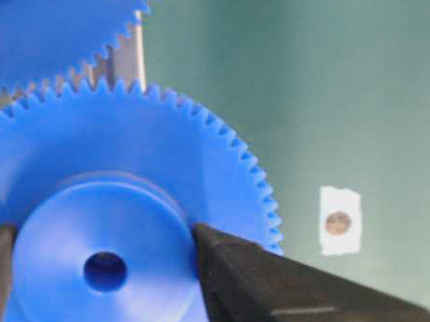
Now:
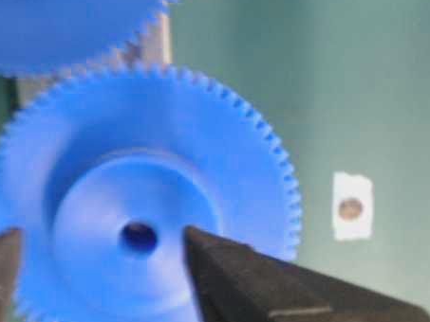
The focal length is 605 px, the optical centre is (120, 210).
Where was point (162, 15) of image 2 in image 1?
[135, 27]
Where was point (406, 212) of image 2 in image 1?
[396, 226]
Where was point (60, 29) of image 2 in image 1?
[23, 45]
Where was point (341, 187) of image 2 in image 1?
[327, 201]
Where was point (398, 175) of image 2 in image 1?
[387, 188]
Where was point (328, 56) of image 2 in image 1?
[312, 65]
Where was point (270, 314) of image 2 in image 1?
on the gripper
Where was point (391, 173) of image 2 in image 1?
[380, 186]
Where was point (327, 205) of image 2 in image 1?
[313, 221]
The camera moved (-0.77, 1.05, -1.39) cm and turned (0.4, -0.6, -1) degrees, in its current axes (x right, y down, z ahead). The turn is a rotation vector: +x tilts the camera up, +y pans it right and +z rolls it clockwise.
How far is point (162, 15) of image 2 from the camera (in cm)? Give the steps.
Same point in image 1: (135, 27)
Lens distortion: small
With the camera's turn undone = (135, 27) rotated by (-0.4, 0.6, 1) degrees = (144, 32)
Shift in x = 144 - 162 = -18 px
Pixels from centre = 144 - 120 = 24 px
Depth = (focal length · move right - pixels from centre · move ahead) / shift = (605 · (-0.77) - 24 · (-1.39)) / (-18) = (-465.85 - (-33.36)) / (-18) = -432.49 / (-18) = 24.0 cm
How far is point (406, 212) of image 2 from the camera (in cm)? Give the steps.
Same point in image 1: (396, 226)
Lens distortion: small
With the camera's turn undone = (396, 226) rotated by (-0.4, 0.6, 1) degrees = (403, 235)
Shift in y = 235 - 212 = 23 px
Pixels from centre = 235 - 210 = 25 px
Depth = (focal length · move down - pixels from centre · move ahead) / shift = (605 · 1.05 - 25 · (-1.39)) / 23 = (635.25 - (-34.75)) / 23 = 670 / 23 = 29.1 cm
